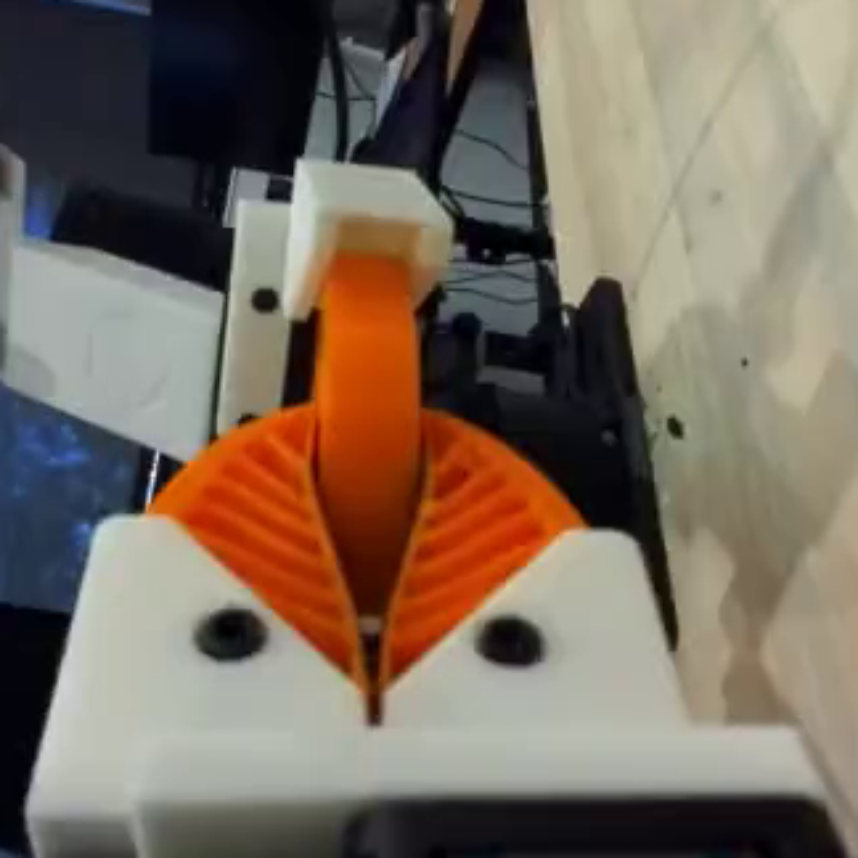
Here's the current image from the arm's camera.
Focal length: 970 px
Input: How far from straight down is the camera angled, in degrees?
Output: 77
